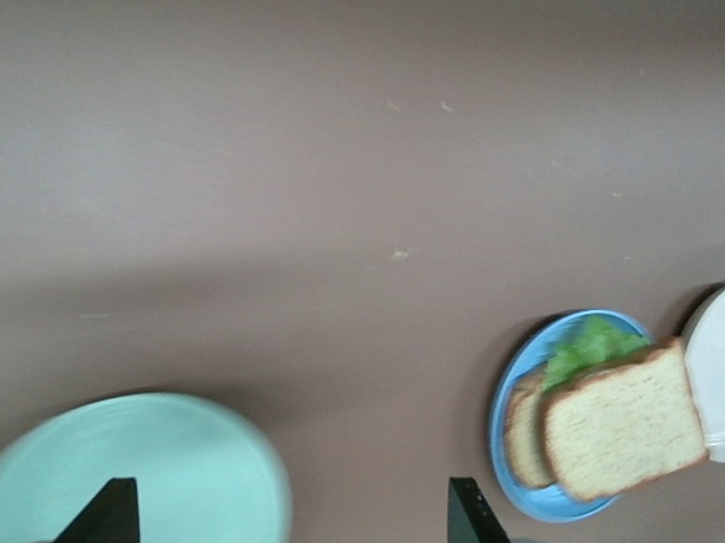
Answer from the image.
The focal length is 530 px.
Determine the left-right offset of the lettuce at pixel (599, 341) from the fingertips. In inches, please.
Right by 9.7 inches
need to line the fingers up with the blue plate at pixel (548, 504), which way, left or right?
Right
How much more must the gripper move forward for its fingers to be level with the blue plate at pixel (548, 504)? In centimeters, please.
30.0 centimeters
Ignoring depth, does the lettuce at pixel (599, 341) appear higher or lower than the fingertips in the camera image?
Higher
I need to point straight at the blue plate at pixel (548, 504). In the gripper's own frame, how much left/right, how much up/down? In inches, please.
Right by 8.3 inches; down by 6.3 inches
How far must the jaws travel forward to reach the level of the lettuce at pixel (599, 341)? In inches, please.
11.5 inches
